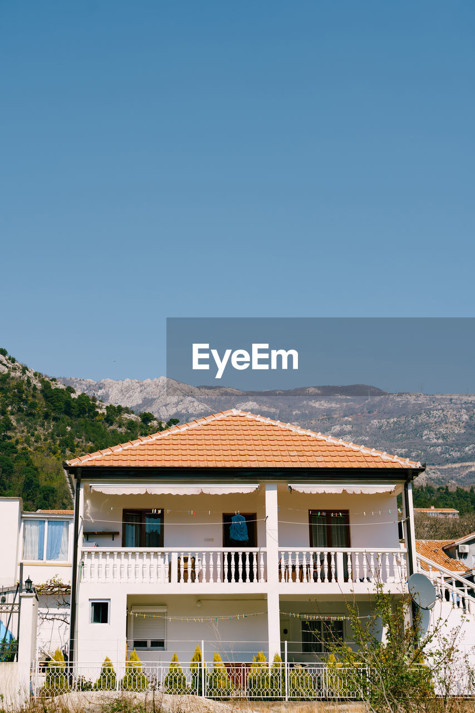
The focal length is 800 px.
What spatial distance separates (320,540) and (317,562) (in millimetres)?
1951

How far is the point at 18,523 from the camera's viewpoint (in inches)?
1249

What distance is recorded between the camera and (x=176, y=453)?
22.6 m

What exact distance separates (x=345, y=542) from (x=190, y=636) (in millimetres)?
5171

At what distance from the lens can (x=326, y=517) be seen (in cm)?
2352

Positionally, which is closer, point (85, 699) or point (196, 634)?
point (85, 699)

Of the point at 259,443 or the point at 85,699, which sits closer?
the point at 85,699

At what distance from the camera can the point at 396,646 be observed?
14.8 meters

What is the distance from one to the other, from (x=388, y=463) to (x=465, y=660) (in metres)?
5.71

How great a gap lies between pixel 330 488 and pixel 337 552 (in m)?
1.70

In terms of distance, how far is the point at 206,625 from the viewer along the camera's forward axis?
2228 centimetres

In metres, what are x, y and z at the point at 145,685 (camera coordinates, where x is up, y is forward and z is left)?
(-7.48, 18.17, 2.10)

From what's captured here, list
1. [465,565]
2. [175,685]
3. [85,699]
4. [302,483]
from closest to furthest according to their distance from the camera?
[85,699] → [175,685] → [302,483] → [465,565]

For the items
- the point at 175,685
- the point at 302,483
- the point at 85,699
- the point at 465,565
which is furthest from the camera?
the point at 465,565

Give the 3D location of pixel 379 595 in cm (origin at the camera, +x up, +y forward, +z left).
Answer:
(-463, 1547, -275)

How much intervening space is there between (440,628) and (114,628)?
27.8ft

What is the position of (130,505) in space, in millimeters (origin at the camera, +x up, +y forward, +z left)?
(-4284, 22984, 3075)

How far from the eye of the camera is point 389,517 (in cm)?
2344

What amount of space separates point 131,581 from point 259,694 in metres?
4.52

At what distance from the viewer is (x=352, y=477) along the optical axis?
72.6ft

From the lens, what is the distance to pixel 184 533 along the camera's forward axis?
23.0m

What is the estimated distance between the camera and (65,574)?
31828 millimetres

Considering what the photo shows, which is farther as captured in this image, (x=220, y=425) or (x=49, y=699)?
(x=220, y=425)
